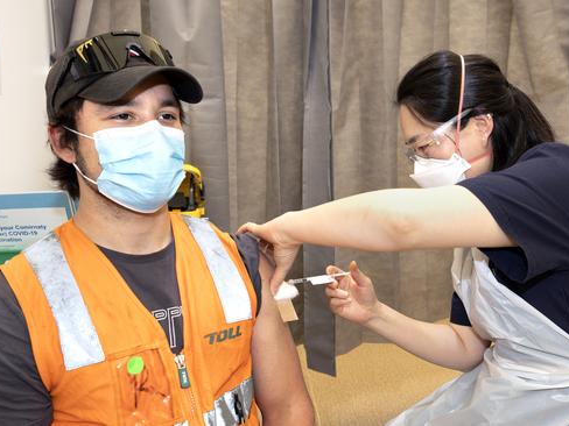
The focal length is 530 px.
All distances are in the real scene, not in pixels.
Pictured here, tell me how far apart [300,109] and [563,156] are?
4.71ft

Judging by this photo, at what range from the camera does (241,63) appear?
7.18 ft

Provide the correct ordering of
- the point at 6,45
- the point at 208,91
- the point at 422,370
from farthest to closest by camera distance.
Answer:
the point at 422,370
the point at 208,91
the point at 6,45

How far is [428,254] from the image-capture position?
2.46m

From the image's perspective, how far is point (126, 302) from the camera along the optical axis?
1056mm

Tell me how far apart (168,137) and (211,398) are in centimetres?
55

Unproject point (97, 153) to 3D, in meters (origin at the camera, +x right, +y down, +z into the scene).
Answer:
(-0.39, -0.13, 1.13)

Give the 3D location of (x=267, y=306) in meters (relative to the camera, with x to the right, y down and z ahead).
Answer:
(-0.04, 0.22, 1.26)

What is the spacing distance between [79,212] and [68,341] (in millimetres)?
314

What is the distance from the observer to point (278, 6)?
2.13 m

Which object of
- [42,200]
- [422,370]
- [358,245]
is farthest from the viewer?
[422,370]

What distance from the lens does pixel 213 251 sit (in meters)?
1.22

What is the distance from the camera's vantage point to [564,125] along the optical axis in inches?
86.2

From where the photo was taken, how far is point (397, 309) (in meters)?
2.47

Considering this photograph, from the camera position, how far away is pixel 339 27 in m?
2.12

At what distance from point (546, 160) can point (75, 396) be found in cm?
99

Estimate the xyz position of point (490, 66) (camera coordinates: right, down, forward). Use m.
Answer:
(0.49, -0.35, 1.24)

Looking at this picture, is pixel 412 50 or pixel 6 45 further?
pixel 412 50

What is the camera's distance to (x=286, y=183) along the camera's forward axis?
2.37 meters

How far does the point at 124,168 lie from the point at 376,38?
4.85ft

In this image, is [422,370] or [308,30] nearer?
[308,30]

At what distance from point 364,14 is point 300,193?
82 cm
